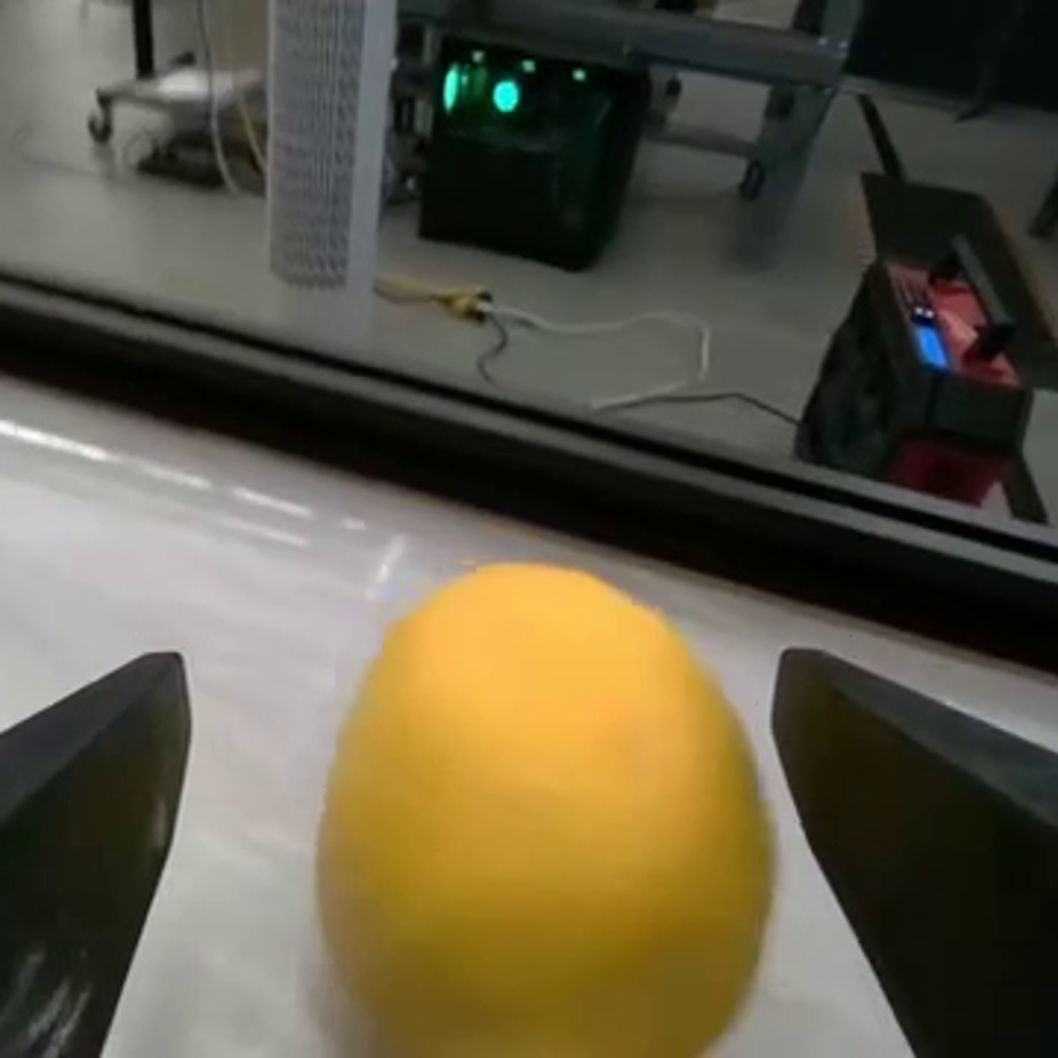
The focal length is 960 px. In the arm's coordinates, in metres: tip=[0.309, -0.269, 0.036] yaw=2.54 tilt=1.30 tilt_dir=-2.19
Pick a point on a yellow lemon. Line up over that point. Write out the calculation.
Yellow lemon: pixel (536, 809)
Where the gripper would land: (490, 694)
Offset right in the image ~ 0.004 m
Offset up in the image ~ -0.016 m
Image right, in the arm's axes = (cos(yaw), sin(yaw)) = (cos(2.54), sin(2.54)) = (-0.824, 0.566)
Image up, in the arm's axes = (-sin(yaw), cos(yaw)) = (-0.566, -0.824)
Move = offset right * image right + offset up * image up = 0.004 * (-0.824, 0.566) + (-0.016) * (-0.566, -0.824) = (0.006, 0.015) m
Goal = tip + move = (0.309, -0.269) + (0.006, 0.015) = (0.315, -0.254) m
Length of the move = sqrt(0.006**2 + 0.015**2) = 0.016 m
Already lined up (within 0.02 m)? 0.016 < 0.02, so yes
